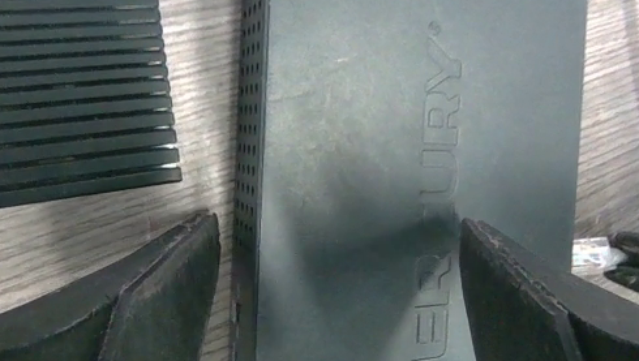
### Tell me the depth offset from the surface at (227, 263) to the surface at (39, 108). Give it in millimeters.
-42

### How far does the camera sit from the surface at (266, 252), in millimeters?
134

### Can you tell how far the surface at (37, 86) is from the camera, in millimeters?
116

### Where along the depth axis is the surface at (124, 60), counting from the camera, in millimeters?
120

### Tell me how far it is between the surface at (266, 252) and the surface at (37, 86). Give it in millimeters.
60

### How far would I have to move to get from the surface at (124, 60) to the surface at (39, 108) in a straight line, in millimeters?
19

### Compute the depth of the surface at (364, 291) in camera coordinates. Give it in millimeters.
144

